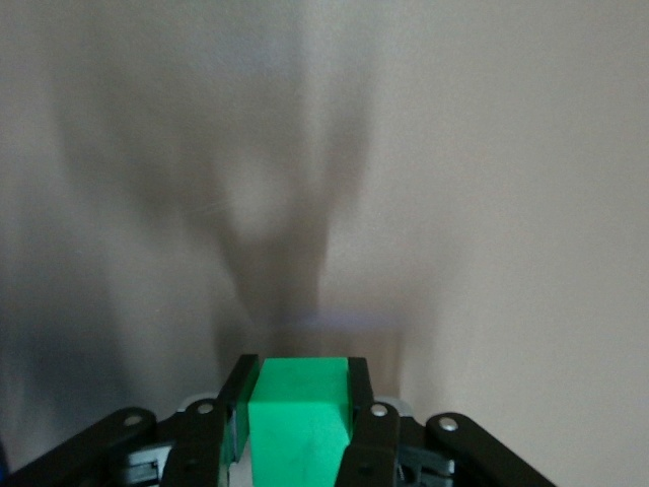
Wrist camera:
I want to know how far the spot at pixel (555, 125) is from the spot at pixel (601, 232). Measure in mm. My estimate is 68 mm.
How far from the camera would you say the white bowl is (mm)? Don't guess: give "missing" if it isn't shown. missing
